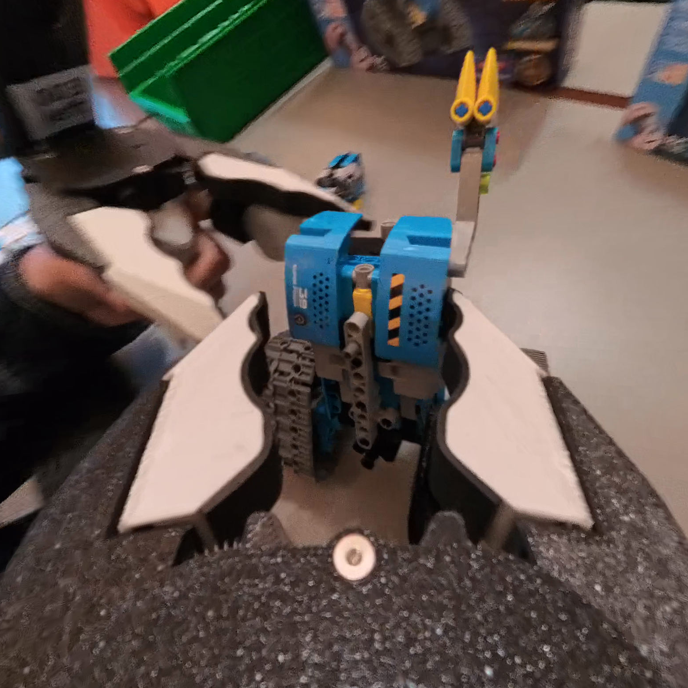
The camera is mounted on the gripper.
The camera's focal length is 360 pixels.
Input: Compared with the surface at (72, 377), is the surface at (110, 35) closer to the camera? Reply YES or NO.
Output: NO
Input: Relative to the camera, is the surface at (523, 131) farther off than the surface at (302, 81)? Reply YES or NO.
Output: NO
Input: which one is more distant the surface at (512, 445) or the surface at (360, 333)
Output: surface at (360, 333)
